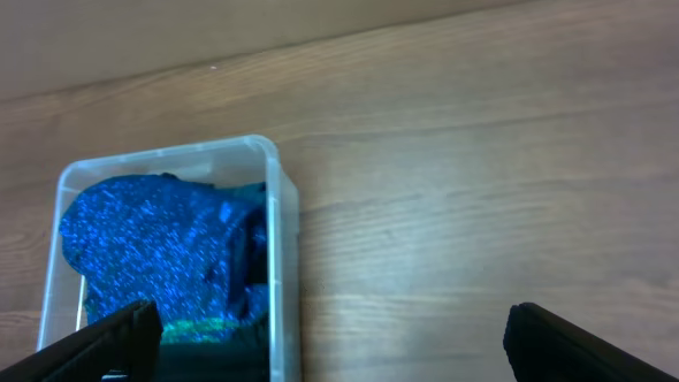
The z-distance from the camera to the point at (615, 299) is 41.1 centimeters.
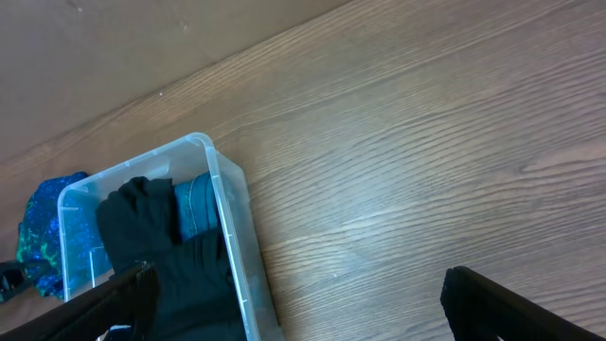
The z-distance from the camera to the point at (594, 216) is 39.7 centimeters.
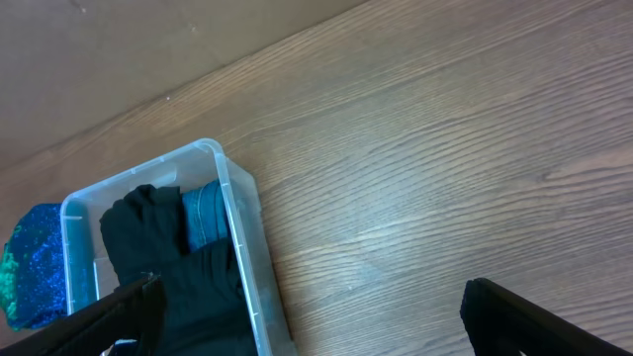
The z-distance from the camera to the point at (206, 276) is 43.1 centimeters.
